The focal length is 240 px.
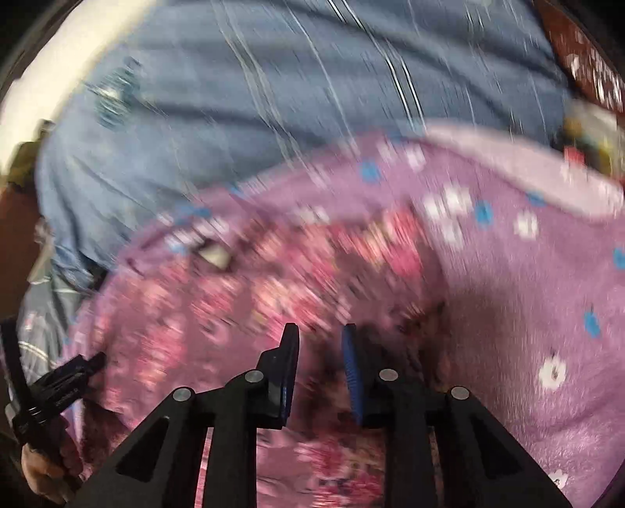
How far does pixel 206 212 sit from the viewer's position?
28.3 centimetres

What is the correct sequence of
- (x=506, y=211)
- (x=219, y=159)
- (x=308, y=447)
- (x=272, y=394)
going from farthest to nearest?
(x=219, y=159)
(x=506, y=211)
(x=308, y=447)
(x=272, y=394)

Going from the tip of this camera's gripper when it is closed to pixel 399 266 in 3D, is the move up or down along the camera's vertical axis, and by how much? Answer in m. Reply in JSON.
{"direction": "up", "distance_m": 0.037}

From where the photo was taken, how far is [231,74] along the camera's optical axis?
0.678 feet

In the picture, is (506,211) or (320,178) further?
(320,178)

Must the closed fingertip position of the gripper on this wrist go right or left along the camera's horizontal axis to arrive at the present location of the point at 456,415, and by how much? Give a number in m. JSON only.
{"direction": "right", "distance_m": 0.042}

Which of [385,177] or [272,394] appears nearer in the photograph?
[272,394]

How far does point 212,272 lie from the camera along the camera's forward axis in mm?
206

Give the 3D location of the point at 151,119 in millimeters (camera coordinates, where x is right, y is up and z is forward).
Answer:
(-245, 219, 241)

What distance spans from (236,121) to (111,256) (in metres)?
0.409

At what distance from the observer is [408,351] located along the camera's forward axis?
12.3 cm

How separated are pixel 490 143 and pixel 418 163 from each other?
0.088 m

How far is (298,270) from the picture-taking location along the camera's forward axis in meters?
0.180

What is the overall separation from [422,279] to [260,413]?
0.126 metres

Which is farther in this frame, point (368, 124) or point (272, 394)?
point (368, 124)

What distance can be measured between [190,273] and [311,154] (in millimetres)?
188

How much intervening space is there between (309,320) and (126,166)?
1.281ft

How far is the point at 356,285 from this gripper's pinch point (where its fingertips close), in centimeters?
4.6

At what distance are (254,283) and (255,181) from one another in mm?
161

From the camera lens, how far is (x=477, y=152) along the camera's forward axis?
0.178m

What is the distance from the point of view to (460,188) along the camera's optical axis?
0.180m

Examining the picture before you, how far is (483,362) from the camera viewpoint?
0.103 m

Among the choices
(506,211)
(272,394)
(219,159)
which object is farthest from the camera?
(219,159)

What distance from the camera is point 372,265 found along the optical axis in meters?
0.165

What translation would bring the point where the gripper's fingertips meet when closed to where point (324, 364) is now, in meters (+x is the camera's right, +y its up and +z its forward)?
(0.003, -0.019, 0.001)

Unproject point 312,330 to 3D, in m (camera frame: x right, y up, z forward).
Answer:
(-0.003, -0.040, 0.146)

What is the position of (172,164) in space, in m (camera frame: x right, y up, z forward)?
(-0.207, 0.147, 0.276)
